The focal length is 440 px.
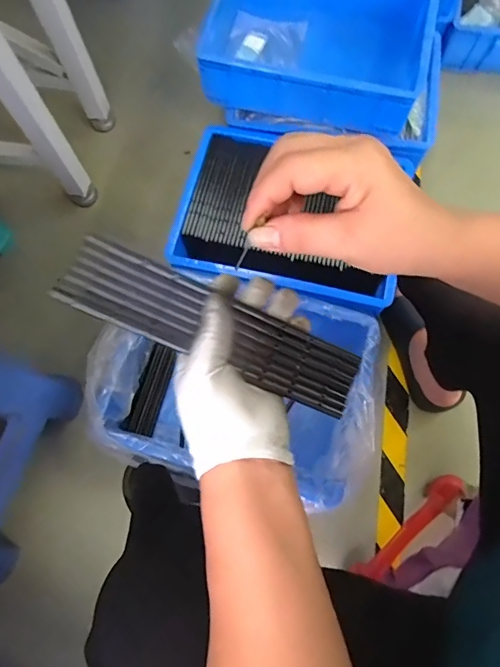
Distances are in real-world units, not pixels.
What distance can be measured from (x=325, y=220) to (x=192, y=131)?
890mm

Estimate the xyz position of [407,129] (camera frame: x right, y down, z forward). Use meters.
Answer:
(0.320, -0.413, 0.887)

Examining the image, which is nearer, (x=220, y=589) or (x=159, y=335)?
(x=220, y=589)

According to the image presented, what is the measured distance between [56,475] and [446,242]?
0.759 m

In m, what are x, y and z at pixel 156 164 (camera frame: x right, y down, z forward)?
(-0.217, -0.392, 1.015)

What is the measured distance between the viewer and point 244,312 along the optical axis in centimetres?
32.7

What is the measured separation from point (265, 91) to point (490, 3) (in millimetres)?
746

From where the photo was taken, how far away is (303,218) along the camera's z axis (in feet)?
0.829

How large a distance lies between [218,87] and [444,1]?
0.538 metres

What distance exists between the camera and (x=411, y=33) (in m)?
0.941

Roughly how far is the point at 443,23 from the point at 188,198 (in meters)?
0.708

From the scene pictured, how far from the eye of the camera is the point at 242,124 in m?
0.881

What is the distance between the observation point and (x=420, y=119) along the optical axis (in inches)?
33.76

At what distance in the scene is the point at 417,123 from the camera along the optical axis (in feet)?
2.831

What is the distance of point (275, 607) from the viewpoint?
0.798 ft

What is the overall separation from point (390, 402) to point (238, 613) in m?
0.598

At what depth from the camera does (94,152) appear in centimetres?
102.0

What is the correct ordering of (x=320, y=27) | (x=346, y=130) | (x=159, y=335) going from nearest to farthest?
(x=159, y=335)
(x=346, y=130)
(x=320, y=27)

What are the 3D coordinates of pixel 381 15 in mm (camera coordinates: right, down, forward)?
(283, -682, 937)

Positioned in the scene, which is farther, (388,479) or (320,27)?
(320,27)

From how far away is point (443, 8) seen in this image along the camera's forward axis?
3.078ft

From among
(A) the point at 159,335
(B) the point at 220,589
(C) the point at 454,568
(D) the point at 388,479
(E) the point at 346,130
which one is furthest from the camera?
(E) the point at 346,130

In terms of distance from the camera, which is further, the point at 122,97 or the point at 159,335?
the point at 122,97
